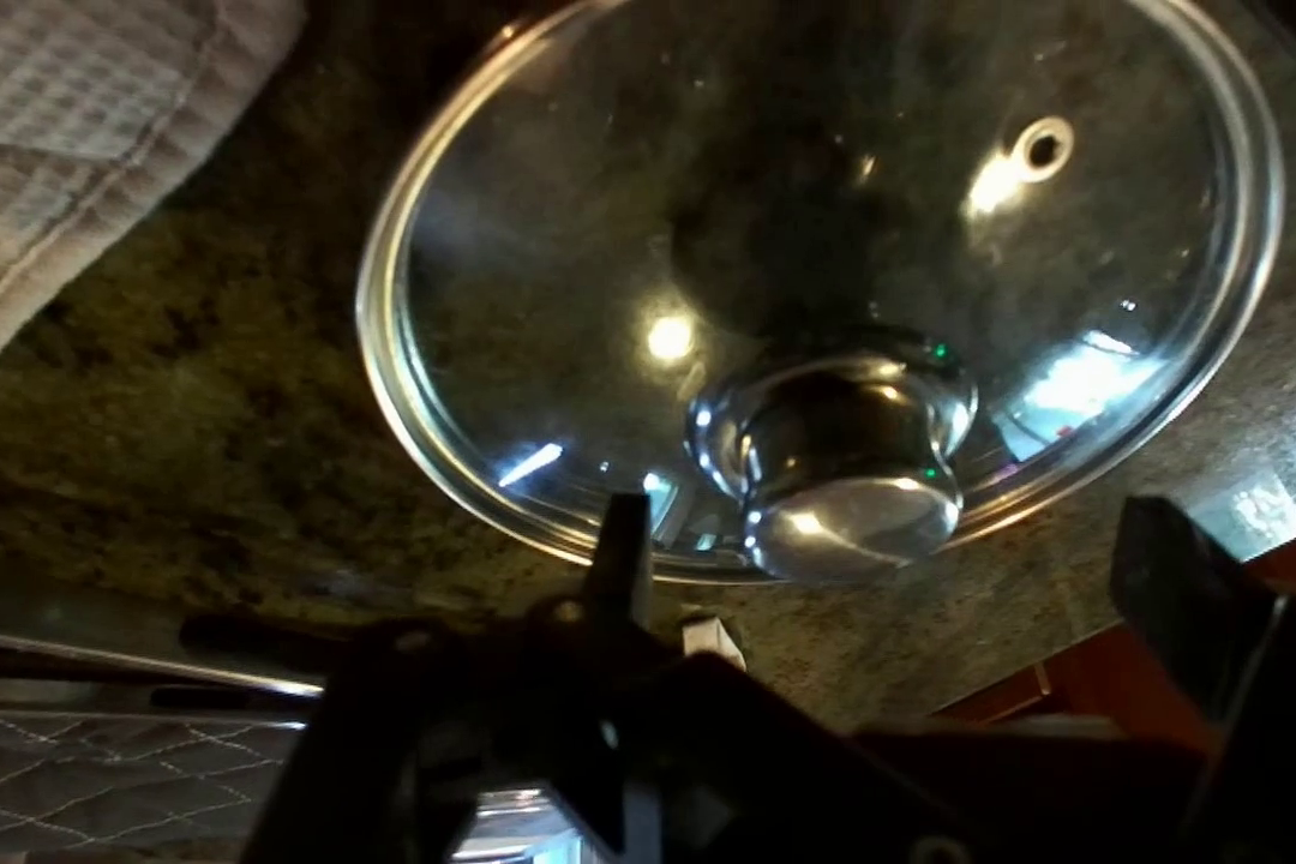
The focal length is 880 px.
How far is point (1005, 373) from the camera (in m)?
0.223
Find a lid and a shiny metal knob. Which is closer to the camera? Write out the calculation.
Lid: pixel (817, 262), depth ≈ 19.2 cm
Shiny metal knob: pixel (828, 436), depth ≈ 16.7 cm
Comparison: 16.7 < 19.2
Closer: shiny metal knob
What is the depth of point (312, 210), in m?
0.172
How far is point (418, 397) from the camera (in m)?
0.204
